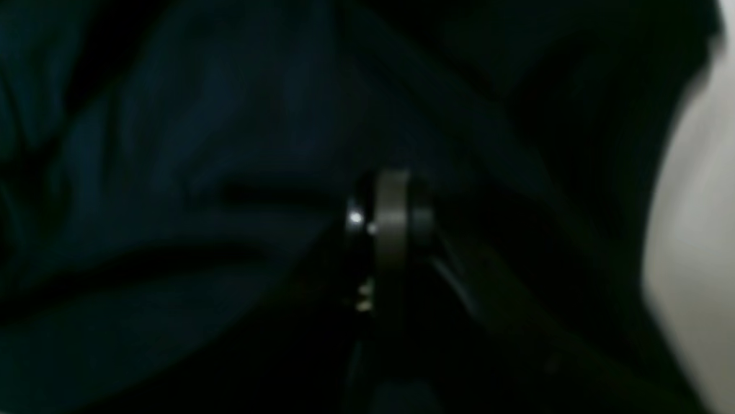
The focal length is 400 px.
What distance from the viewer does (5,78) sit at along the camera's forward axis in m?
0.256

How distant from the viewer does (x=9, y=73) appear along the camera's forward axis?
0.255m

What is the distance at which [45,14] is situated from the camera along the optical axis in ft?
0.791

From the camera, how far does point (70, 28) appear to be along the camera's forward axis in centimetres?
22.8

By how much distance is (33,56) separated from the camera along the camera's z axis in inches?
9.59

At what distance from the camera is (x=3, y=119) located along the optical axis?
0.253m
